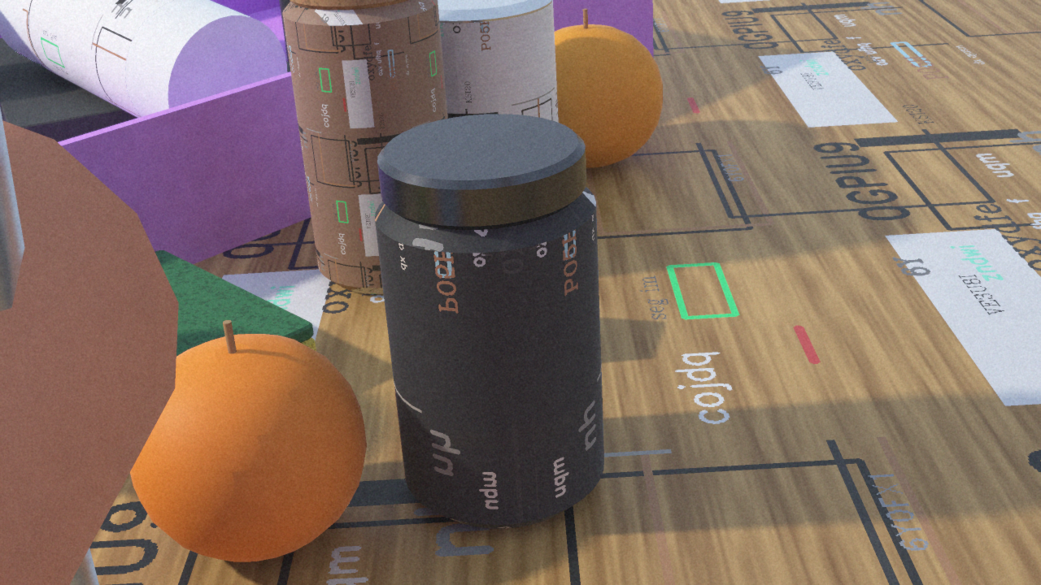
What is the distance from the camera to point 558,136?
37.3 centimetres

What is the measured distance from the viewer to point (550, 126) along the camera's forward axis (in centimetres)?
38.3

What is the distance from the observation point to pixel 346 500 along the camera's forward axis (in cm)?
38.1

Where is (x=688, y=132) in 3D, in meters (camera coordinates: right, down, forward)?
(0.098, -0.093, 0.728)

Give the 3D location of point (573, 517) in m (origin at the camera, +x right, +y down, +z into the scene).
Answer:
(0.017, 0.072, 0.402)

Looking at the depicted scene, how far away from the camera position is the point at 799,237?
587 mm

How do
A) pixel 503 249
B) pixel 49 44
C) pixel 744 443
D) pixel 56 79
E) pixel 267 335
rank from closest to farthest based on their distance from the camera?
pixel 503 249
pixel 267 335
pixel 744 443
pixel 49 44
pixel 56 79

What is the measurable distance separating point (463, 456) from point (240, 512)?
0.068m

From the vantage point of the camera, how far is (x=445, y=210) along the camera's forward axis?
34.9 centimetres

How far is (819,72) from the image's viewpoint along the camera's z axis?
819mm

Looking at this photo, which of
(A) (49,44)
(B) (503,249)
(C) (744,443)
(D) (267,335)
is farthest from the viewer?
(A) (49,44)

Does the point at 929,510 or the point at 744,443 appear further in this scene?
the point at 744,443

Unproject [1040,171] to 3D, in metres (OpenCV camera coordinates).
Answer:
(0.268, -0.063, 0.645)

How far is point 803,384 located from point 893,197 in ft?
0.638

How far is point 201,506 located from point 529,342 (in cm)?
10.5

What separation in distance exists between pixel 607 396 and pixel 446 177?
5.89 inches

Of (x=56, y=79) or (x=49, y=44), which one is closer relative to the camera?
(x=49, y=44)

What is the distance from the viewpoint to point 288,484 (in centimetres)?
35.9

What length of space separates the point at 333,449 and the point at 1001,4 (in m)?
0.765

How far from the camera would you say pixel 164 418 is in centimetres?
36.1

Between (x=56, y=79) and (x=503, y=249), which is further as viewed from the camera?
(x=56, y=79)

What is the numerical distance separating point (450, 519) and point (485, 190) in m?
0.119

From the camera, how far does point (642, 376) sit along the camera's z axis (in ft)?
1.574
